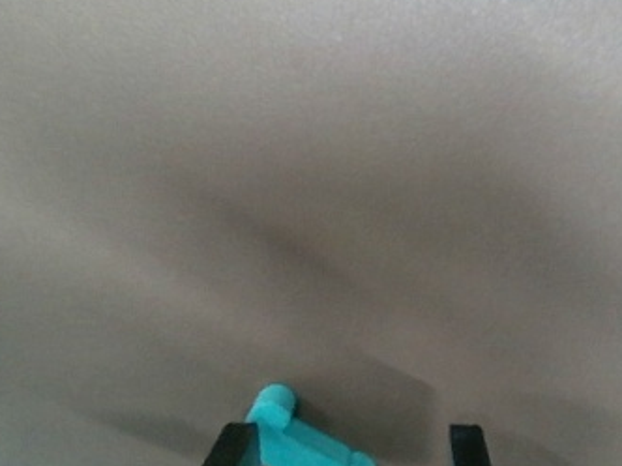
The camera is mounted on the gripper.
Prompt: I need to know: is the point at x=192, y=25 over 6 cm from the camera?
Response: yes

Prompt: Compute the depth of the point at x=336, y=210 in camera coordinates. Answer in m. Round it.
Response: It's roughly 0.15 m from the lens.

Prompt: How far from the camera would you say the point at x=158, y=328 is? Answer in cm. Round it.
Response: Somewhere near 17 cm.

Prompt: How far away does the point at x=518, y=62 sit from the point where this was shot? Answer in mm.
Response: I'd estimate 139 mm.

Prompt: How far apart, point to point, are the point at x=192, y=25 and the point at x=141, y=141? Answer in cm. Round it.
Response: approx 3 cm

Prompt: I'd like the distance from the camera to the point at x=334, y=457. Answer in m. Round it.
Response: I'd say 0.16 m.

